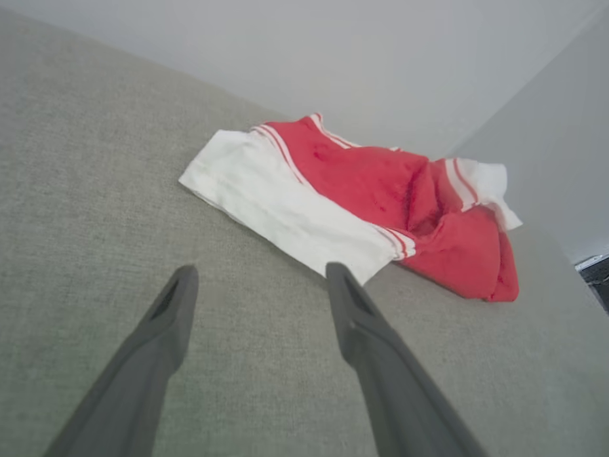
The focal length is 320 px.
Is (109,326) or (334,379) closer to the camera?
(109,326)

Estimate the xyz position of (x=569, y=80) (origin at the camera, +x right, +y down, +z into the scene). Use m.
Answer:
(0.479, -0.267, 0.613)

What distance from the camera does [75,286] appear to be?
14.1 centimetres

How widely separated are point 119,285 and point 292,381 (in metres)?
0.102

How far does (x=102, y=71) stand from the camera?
236 millimetres

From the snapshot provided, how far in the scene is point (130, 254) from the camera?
16.3cm

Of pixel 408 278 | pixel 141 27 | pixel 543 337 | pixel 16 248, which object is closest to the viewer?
pixel 16 248

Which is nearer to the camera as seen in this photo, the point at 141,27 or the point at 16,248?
the point at 16,248

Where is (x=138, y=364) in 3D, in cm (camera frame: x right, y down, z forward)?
(-3.5, 2.9, 6.6)

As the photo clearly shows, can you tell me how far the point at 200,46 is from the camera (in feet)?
1.491

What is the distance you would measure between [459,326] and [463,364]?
0.106 ft

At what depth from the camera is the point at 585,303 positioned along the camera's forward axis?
489mm

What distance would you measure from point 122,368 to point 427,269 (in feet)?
0.819

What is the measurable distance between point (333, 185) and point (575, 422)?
29.3 centimetres

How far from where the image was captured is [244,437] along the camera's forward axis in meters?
0.147

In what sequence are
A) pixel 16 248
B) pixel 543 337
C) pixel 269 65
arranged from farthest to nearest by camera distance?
pixel 269 65 > pixel 543 337 > pixel 16 248

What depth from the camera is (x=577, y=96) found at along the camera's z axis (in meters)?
0.641

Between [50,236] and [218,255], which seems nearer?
[50,236]

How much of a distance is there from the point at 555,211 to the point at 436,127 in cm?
51.0

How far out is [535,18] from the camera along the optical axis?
0.510m

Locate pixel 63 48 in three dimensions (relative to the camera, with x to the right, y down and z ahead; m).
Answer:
(-0.192, -0.145, 0.230)

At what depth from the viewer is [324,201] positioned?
0.213 m

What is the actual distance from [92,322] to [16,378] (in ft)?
0.110
